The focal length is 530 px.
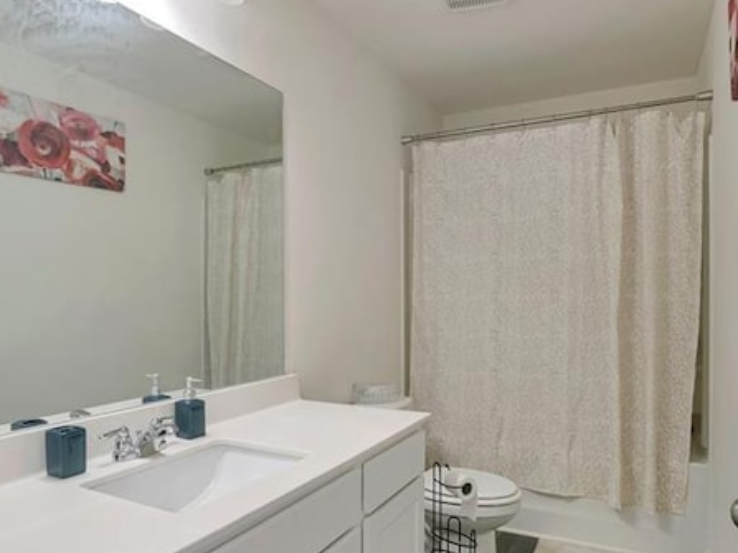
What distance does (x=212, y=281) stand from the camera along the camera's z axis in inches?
68.9

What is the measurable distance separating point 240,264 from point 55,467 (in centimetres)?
89

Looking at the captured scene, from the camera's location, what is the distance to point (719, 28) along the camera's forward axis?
2.15 m

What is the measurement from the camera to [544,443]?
2.61m

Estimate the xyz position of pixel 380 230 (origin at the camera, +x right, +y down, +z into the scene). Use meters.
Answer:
(0.06, -0.24, 2.81)

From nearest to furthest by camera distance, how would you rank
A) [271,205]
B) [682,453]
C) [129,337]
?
[129,337] → [271,205] → [682,453]

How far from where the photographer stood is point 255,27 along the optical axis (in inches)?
75.6

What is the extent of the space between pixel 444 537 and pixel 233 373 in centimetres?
114

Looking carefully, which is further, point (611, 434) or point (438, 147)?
point (438, 147)

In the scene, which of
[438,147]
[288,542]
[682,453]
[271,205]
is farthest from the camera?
[438,147]

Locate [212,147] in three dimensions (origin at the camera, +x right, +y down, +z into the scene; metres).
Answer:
(-0.52, -0.42, 1.76)

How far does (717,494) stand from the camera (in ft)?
6.99

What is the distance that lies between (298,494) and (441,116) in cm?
302

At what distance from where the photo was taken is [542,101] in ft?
11.1

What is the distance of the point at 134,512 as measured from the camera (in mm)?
942

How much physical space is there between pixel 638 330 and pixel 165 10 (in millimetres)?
2276

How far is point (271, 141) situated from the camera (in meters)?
1.99

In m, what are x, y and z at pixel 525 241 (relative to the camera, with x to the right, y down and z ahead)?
(0.78, -0.17, 2.71)

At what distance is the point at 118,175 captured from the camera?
1.45 meters

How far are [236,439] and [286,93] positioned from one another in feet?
4.30

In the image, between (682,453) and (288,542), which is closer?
(288,542)

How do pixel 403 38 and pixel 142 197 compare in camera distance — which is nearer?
pixel 142 197

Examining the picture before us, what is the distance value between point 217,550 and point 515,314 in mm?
2079
